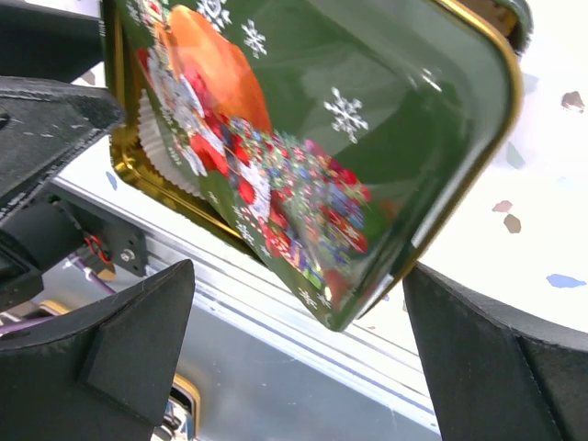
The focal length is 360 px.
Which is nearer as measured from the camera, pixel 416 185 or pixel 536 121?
pixel 416 185

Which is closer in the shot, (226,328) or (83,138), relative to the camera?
(83,138)

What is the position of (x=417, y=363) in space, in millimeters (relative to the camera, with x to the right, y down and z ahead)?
(97, 115, 301)

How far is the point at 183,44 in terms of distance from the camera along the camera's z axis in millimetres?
128

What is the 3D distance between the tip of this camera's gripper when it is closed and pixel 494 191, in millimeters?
120

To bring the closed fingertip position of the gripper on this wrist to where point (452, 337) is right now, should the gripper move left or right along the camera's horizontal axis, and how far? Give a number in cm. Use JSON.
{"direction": "right", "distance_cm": 4.4}

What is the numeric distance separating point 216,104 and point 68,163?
0.197 ft

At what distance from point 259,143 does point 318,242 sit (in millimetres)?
44

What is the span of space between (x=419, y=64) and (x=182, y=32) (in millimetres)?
90

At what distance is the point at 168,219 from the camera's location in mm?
331

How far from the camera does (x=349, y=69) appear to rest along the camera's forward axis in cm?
8.0

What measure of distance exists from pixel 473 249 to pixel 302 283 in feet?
0.360

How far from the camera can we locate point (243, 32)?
9.8 cm

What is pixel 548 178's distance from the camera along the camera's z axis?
0.584ft

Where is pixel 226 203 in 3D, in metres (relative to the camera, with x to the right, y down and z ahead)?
(-0.042, -0.013, 0.202)

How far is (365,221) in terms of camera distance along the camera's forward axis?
0.110 metres

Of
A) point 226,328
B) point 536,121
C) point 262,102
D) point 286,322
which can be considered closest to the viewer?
point 262,102

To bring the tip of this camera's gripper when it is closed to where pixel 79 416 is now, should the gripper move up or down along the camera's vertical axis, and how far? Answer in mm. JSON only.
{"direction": "down", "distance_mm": 21}

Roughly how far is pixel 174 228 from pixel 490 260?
260 millimetres

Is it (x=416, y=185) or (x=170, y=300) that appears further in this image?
(x=170, y=300)

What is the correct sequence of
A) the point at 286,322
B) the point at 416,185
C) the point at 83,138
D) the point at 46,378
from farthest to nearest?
the point at 286,322, the point at 83,138, the point at 416,185, the point at 46,378

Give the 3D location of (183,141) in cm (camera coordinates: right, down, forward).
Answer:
(-6.5, -4.6, 19.8)

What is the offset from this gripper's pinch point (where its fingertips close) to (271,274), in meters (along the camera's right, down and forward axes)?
(-0.025, 0.024, 0.166)

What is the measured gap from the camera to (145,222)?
0.348 m

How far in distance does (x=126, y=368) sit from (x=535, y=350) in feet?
0.304

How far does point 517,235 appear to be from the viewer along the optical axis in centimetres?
20.2

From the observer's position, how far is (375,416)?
373mm
